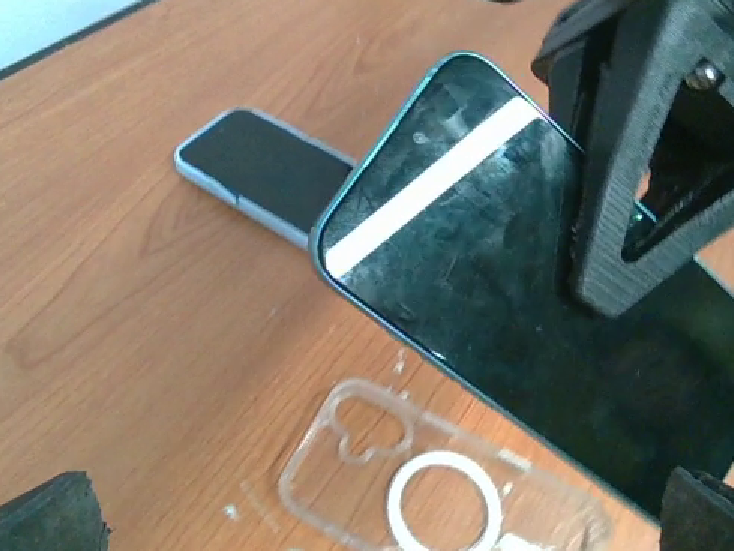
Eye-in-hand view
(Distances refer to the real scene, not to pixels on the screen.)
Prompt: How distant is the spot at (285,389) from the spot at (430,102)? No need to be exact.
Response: They're about 21 centimetres apart.

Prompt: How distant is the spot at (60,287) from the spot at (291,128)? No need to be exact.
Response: They're about 19 centimetres apart.

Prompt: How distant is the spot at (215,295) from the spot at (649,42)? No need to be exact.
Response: They're about 26 centimetres apart.

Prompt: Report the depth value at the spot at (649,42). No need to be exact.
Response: About 14 centimetres from the camera.

